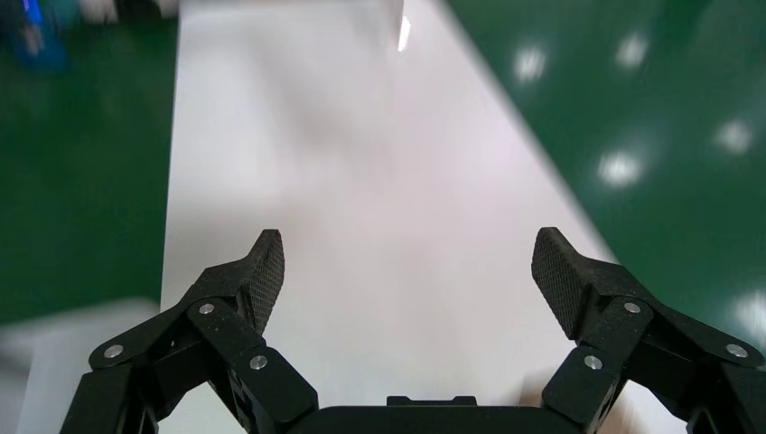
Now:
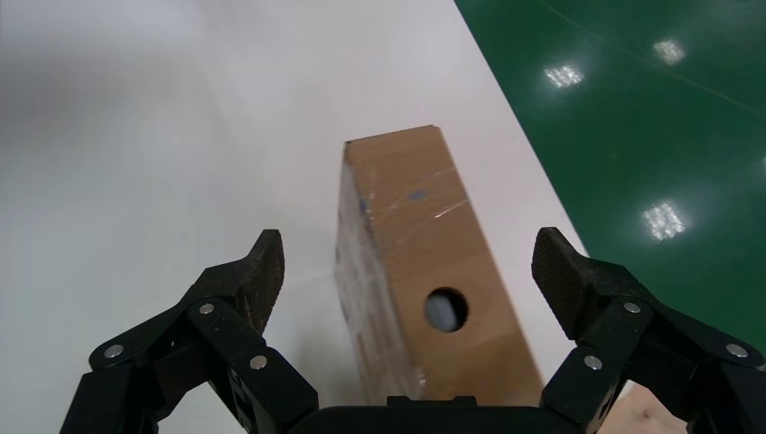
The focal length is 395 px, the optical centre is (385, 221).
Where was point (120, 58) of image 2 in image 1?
[262, 195]
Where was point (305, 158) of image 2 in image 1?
[426, 291]
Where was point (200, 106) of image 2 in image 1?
[328, 238]
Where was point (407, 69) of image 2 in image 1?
[517, 200]
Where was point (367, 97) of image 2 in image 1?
[480, 229]
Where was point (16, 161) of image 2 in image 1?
[178, 290]
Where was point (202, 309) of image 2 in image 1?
on the gripper
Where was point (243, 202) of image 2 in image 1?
[369, 335]
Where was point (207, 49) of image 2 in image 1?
[334, 185]
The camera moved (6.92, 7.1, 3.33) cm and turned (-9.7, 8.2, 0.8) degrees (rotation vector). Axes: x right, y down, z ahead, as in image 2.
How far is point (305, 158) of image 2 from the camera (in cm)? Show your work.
Same point in image 1: (426, 291)
Lens distortion: small
Without the rotation = (426, 291) rotated by (9.7, -8.2, -0.8) degrees = (369, 223)
Disparity in y = 223 - 158 = 65 px
Pixels from centre = 223 - 221 = 2 px
Depth = (focal length * move down - pixels from centre * move ahead) / disparity = (395 * 7.1 - 2 * 3.33) / 65 = (2804.5 - 6.66) / 65 = 2797.84 / 65 = 43.0 cm
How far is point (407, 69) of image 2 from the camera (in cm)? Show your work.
Same point in image 1: (517, 200)
Lens distortion: small
Without the rotation = (517, 200) rotated by (9.7, -8.2, -0.8) degrees = (458, 132)
Disparity in y = 132 - 69 = 63 px
Pixels from centre = 132 - 221 = -89 px
Depth = (focal length * move down - pixels from centre * move ahead) / disparity = (395 * 7.1 - (-89) * 3.33) / 63 = (2804.5 - (-296.37)) / 63 = 3100.87 / 63 = 49.2 cm
